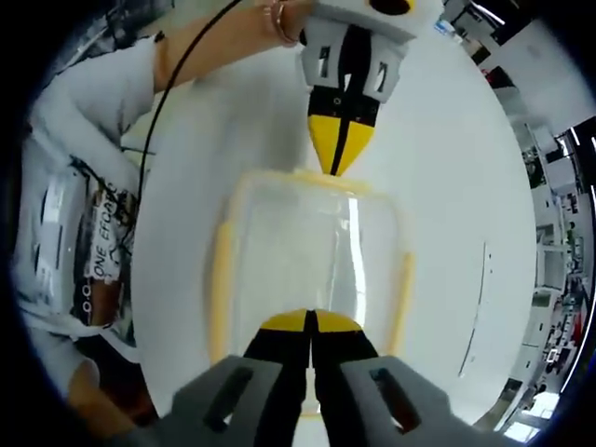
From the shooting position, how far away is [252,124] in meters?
0.215

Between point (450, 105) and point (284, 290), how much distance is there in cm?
53.4

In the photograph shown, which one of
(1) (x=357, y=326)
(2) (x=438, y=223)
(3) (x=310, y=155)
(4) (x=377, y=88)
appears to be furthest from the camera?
(2) (x=438, y=223)

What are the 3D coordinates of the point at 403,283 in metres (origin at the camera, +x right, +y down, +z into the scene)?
(0.121, 0.075, 0.225)

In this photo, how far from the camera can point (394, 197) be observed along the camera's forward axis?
23.9cm

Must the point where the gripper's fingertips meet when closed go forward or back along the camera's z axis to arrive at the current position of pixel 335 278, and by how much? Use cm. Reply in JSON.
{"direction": "forward", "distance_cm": 8.1}

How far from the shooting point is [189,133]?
19.7 cm

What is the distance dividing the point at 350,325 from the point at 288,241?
12.9 centimetres

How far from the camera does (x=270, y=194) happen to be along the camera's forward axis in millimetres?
208

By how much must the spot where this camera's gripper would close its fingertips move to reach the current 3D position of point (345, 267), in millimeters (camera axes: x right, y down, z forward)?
(29, -8, 85)

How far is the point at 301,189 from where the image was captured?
0.215 m

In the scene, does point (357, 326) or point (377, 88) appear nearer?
point (357, 326)

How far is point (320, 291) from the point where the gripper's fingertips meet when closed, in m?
0.078

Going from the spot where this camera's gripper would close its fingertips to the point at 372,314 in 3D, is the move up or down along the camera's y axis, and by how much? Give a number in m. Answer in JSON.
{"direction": "down", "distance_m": 0.052}

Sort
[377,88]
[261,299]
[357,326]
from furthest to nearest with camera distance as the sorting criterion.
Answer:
[261,299] > [377,88] > [357,326]

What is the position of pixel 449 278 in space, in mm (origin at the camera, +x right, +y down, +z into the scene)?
(219, 84, 244)

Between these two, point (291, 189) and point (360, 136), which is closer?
point (360, 136)

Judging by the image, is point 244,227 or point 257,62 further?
point 257,62

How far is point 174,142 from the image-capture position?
19.1 centimetres

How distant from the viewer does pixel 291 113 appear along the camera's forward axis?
22.7cm

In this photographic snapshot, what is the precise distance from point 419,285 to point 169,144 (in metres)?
0.383

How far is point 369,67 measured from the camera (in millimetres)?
109

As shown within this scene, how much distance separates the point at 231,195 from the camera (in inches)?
7.85

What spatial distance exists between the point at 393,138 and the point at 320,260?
208 millimetres

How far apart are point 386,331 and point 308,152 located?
243 millimetres

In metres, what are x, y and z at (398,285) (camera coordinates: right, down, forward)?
(0.112, 0.076, 0.223)

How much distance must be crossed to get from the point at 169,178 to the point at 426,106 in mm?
458
